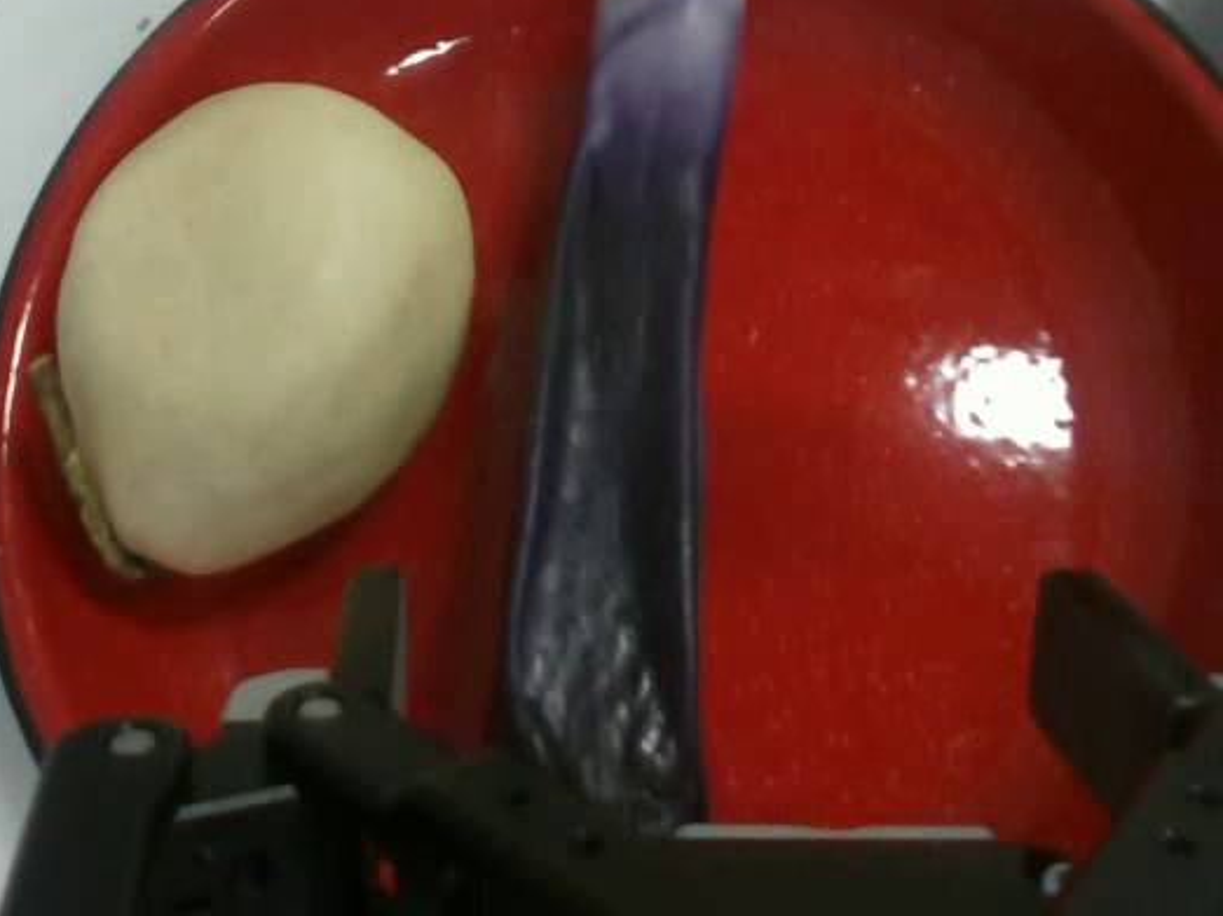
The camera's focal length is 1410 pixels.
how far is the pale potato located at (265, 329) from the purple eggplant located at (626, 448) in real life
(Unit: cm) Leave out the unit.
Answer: 6.6
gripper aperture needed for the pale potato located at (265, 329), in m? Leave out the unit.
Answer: 0.073
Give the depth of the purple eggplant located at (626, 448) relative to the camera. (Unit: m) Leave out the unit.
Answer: 0.250
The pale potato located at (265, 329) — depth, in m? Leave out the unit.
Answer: 0.240
